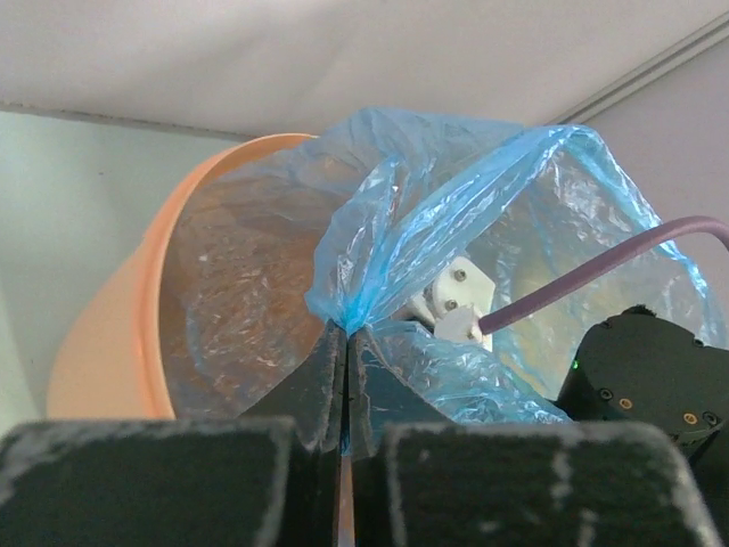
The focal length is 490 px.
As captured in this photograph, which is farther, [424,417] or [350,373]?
[350,373]

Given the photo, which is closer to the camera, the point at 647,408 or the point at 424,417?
the point at 424,417

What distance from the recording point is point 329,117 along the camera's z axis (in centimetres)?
63.1

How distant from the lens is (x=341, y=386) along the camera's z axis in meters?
0.099

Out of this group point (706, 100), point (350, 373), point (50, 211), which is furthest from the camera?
point (706, 100)

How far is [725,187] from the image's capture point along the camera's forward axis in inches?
29.32

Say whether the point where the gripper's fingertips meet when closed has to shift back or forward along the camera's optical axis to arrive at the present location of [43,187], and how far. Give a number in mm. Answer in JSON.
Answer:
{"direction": "forward", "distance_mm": 266}

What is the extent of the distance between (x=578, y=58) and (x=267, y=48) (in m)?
0.476

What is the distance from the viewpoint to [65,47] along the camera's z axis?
392 mm

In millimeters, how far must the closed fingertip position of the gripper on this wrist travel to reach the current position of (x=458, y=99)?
635

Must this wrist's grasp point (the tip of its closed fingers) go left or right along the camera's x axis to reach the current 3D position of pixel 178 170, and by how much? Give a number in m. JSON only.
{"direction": "left", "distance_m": 0.192}

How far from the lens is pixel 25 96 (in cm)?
42.6

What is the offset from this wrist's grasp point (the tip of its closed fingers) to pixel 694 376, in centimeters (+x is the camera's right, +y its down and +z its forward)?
(13.2, 2.2, 4.1)

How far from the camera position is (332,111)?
2.032 feet

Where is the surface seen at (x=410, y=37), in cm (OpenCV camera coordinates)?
(5.0, -25.9, 53.7)

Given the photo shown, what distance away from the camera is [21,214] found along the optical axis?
0.397m

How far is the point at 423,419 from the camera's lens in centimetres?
8.0

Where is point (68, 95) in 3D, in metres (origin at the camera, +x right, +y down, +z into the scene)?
(-0.272, -0.164, 0.442)

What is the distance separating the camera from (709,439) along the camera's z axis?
0.182 meters

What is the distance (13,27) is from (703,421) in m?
0.487

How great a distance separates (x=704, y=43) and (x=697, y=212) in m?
0.257

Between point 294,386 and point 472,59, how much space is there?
620 mm

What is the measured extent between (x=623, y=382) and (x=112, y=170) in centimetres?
46.0

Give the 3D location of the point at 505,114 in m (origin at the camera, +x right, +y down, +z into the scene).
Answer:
(0.230, -0.261, 0.806)

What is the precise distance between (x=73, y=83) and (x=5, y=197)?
120 mm

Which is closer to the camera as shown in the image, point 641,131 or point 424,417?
point 424,417

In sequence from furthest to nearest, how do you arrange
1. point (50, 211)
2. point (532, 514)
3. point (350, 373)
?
point (50, 211) → point (350, 373) → point (532, 514)
